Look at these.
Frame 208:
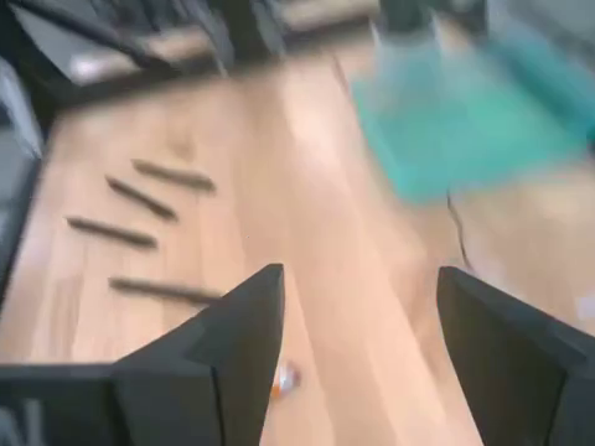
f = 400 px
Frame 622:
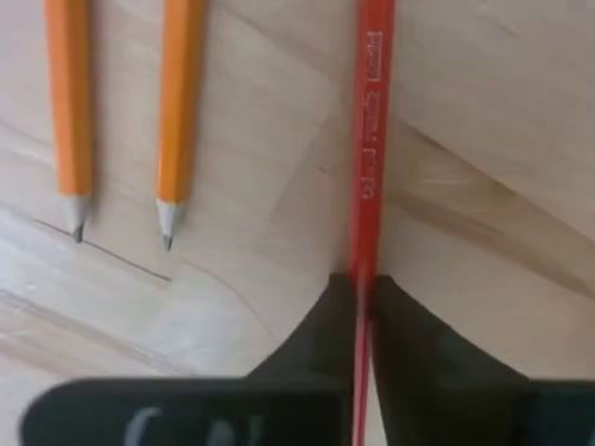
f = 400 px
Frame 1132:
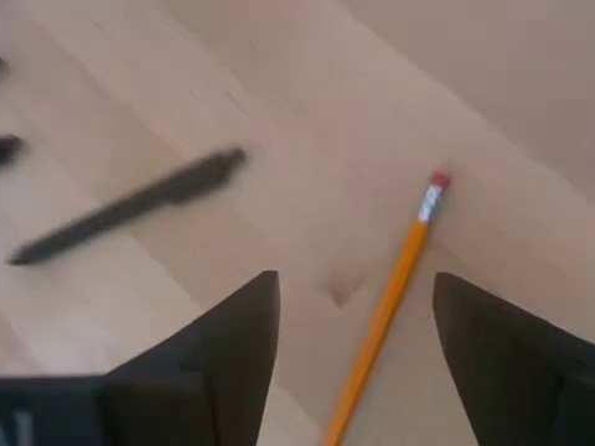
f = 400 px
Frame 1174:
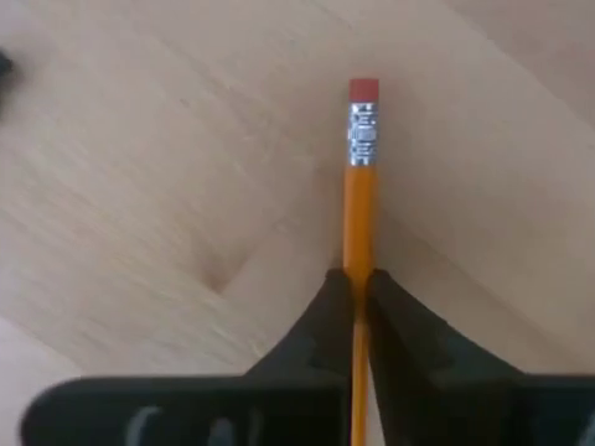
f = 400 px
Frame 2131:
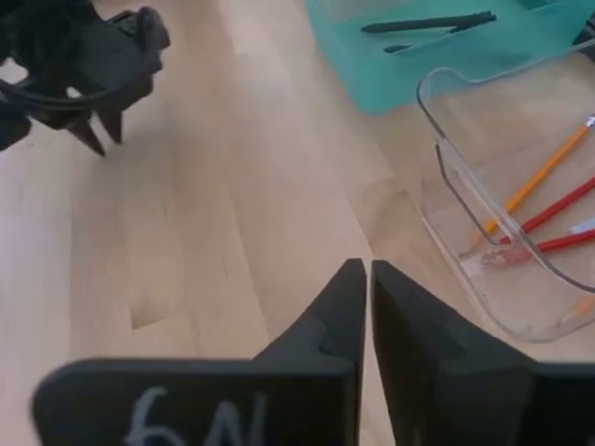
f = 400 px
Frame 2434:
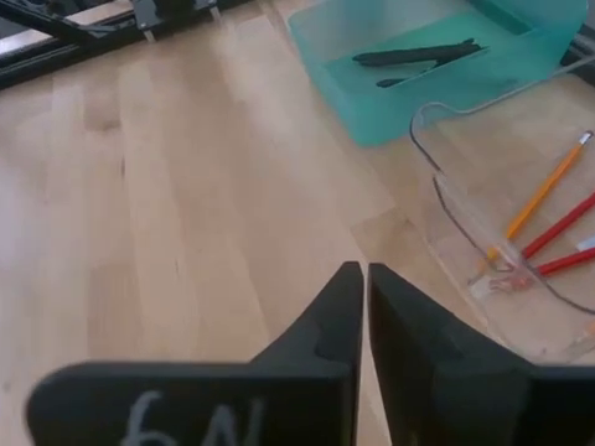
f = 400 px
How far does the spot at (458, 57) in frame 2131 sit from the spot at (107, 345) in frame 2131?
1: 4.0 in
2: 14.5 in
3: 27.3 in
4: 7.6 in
2

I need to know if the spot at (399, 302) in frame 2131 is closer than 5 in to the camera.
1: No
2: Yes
2

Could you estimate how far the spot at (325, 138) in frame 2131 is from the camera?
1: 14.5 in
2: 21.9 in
1

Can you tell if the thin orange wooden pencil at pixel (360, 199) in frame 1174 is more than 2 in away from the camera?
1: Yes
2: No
1

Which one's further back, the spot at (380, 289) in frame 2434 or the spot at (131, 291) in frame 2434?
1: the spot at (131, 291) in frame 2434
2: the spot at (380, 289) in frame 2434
1

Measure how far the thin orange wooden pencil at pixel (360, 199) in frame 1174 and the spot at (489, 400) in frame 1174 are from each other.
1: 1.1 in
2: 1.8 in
2

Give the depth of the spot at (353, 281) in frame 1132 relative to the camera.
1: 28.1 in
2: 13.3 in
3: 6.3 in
3

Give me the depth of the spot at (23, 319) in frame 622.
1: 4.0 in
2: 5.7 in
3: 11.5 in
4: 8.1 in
1

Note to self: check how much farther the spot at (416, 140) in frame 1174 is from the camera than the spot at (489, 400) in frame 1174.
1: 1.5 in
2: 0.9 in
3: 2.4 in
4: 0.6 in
1

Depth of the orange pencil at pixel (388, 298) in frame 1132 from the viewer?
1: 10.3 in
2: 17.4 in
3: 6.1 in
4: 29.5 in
3

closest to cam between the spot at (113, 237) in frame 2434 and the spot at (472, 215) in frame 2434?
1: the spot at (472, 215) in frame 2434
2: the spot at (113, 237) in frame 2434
1

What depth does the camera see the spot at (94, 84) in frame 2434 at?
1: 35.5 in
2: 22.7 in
2

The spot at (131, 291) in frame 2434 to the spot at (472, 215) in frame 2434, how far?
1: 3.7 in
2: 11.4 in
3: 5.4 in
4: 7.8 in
2

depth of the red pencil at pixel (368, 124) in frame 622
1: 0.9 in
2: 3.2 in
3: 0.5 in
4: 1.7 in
2

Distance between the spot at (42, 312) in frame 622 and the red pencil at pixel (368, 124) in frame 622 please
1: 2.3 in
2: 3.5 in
2

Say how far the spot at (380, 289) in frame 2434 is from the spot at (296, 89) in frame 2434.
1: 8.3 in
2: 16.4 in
2

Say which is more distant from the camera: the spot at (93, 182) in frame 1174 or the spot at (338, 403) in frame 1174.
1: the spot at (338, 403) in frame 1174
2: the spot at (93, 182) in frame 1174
2

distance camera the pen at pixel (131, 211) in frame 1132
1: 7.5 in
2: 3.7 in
1

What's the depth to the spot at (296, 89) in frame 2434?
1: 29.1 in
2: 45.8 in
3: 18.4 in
3

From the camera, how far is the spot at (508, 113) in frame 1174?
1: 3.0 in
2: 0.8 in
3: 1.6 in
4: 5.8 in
1

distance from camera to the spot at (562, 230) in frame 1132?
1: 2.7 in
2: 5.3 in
2

